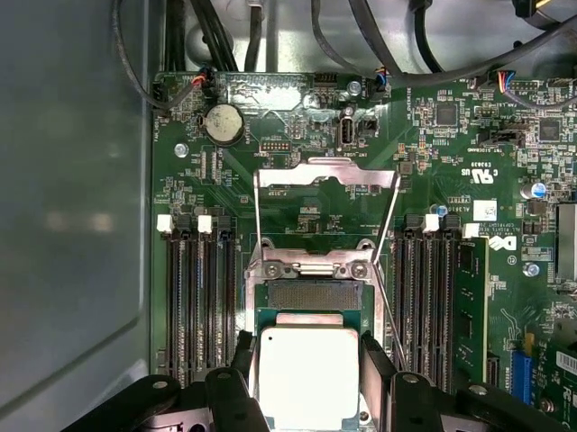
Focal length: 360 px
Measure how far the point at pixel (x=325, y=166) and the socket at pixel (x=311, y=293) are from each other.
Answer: 2.1 in or so.
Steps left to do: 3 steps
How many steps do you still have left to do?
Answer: 3 steps
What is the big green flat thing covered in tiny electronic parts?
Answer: A computer motherboard
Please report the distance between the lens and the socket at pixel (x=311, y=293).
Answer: That's 5.9 in.
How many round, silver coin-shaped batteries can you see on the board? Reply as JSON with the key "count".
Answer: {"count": 1}
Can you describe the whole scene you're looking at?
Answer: I'm looking down at a green computer motherboard inside a grey metal case, with a metal-framed processor socket in the middle and memory slots on both sides. My black gripper is at the bottom of the view, with a shiny, pale square piece between its two sides. Several dark cables run along the top of the board.
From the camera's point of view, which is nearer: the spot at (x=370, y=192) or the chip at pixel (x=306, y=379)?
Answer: It's the chip at pixel (x=306, y=379).
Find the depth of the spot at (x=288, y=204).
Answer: Roughly 7.7 in.
